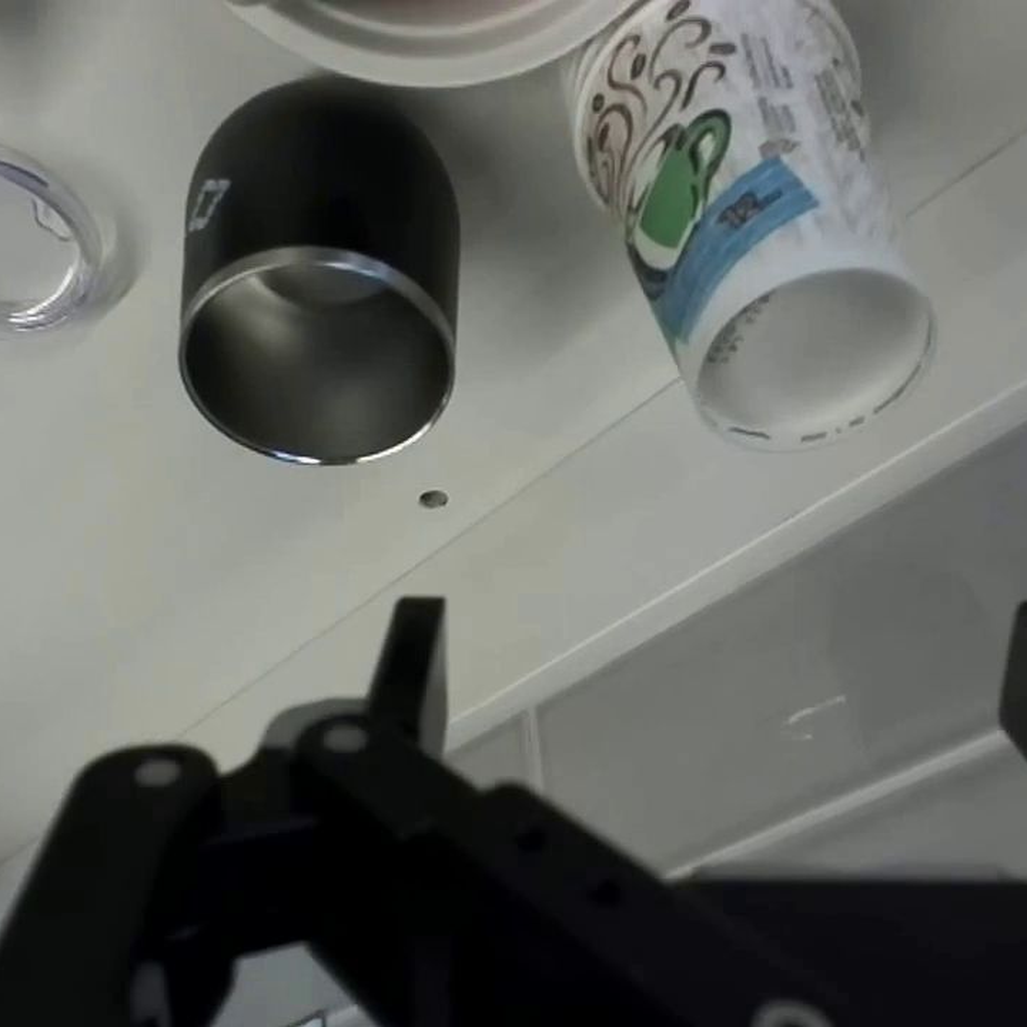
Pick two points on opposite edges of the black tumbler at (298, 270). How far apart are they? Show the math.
Physical span ≈ 8.0 cm
Opposite edges: (185, 266), (457, 277)
Apparent span = √((457 − 185)² + (277 − 266)²) = 272 px
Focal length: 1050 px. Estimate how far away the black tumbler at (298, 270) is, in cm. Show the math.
Distance from the camera = focal length × physical span ÷ apparent span = 1050 × 8.0 ÷ 272 = 30.9 cm
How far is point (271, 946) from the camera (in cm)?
11.7
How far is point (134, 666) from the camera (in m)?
0.618
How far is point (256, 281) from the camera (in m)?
0.351
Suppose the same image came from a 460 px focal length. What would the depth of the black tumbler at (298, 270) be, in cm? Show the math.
Distance from the camera = focal length × physical span ÷ apparent span = 460 × 8.0 ÷ 272 = 13.5 cm
